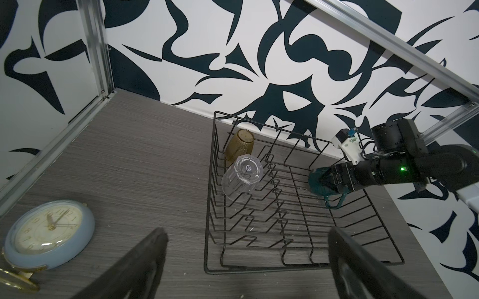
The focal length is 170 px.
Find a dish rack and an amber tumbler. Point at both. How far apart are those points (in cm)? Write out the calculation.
Dish rack: pixel (267, 234), depth ≈ 41.4 cm
Amber tumbler: pixel (242, 142), depth ≈ 43.3 cm
Difference across the image ≈ 22.1 cm
Depth difference = 43.3 - 41.4 = 1.9 cm
Distance = √(difference across the image² + depth difference²) = √(22.1² + 1.9²) = 22.2 cm
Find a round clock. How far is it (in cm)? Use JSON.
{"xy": [50, 234], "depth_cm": 23.9}
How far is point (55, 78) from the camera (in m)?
0.38
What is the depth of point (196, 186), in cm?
42.1
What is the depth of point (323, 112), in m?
0.64
